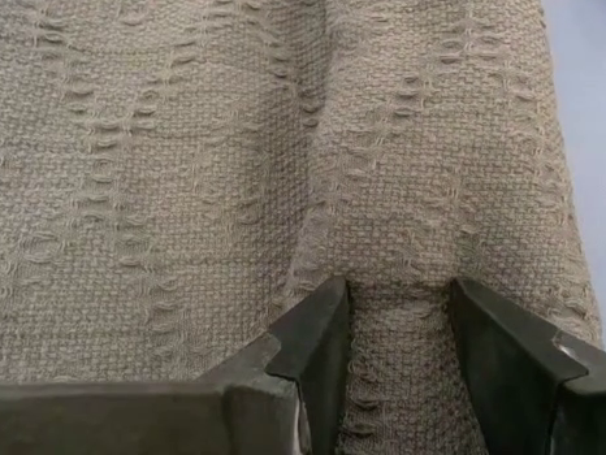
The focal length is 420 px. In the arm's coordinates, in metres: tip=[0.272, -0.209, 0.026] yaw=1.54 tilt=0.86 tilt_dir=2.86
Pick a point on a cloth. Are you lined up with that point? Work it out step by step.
Cloth: at (219, 143)
Where the gripper would land if lowered straight down: (398, 299)
Error right in the picture ≈ -0.052 m
Error up in the picture ≈ 0.051 m
Picture right, in the arm's axes = (cos(yaw), sin(yaw)) = (cos(1.54), sin(1.54)) = (0.031, 1.000)
Picture up, in the arm's axes = (-sin(yaw), cos(yaw)) = (-1.000, 0.031)
Move = error right × picture right + error up × picture up = -0.052 × (0.031, 1.000) + 0.051 × (-1.000, 0.031) = (-0.053, -0.050) m
Target = tip + move = (0.272, -0.209) + (-0.053, -0.050) = (0.219, -0.259) m
Distance to move = √((-0.053)² + (-0.050)²) = 0.073 m
Lined up (within 0.02 m)? 0.073 ≥ 0.02, so no
